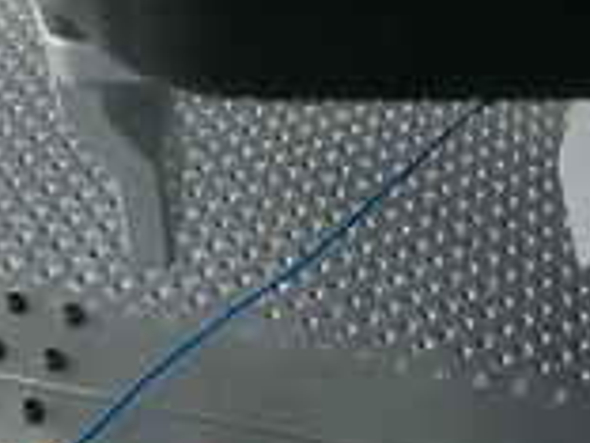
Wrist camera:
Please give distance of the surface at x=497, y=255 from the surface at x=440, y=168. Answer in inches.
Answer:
2.9 inches
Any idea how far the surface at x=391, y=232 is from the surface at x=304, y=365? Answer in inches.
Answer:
4.3 inches
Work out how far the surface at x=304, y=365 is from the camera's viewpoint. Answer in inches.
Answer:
22.4 inches
